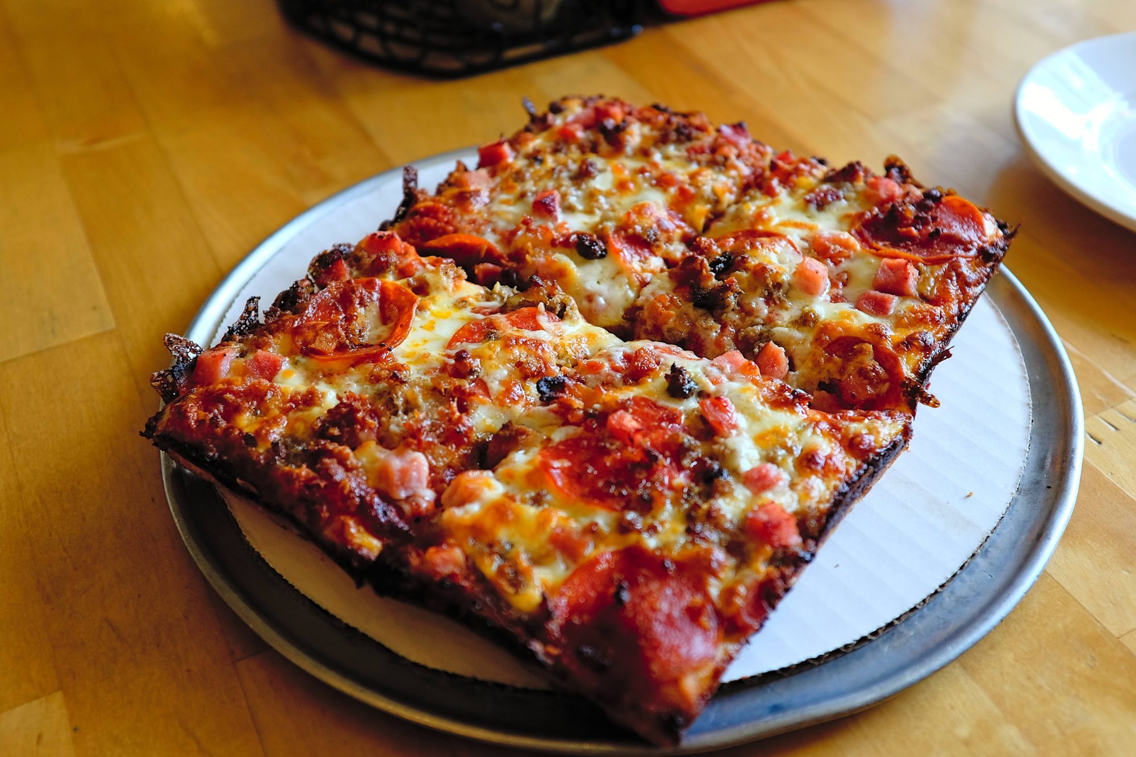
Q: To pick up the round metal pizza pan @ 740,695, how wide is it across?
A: 283 millimetres
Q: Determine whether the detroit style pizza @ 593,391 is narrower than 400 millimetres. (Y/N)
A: Y
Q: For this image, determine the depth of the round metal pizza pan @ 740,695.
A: 434 millimetres
